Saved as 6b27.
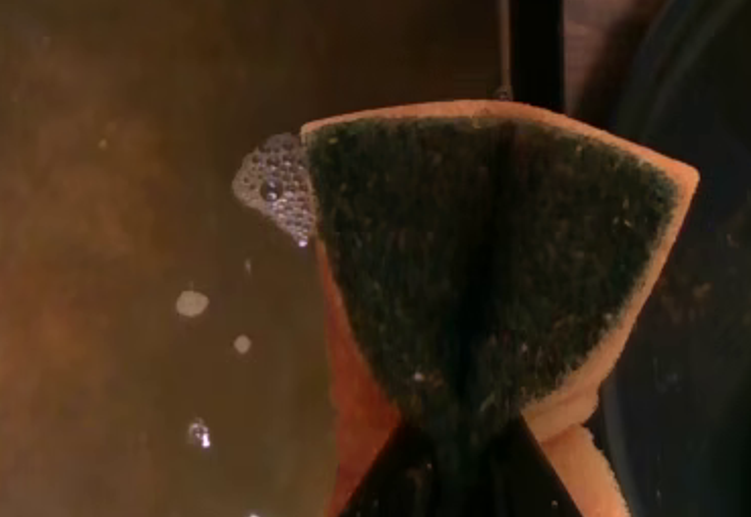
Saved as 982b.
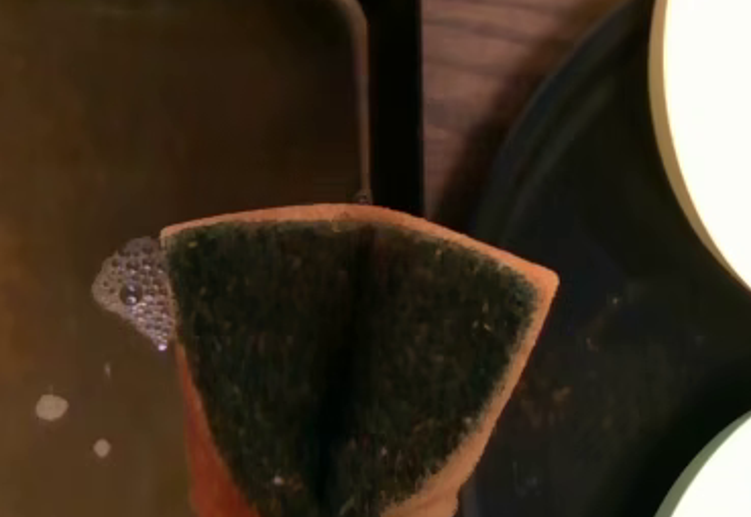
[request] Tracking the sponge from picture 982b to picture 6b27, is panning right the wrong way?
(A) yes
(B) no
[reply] (B) no
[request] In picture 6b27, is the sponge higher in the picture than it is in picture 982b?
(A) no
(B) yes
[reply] (B) yes
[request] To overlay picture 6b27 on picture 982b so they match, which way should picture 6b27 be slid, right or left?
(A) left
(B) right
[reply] (A) left
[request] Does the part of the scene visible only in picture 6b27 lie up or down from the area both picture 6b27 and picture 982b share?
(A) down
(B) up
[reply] (A) down
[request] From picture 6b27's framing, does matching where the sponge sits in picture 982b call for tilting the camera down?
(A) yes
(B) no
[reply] (B) no
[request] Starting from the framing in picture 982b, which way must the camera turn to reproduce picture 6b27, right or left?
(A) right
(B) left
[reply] (B) left
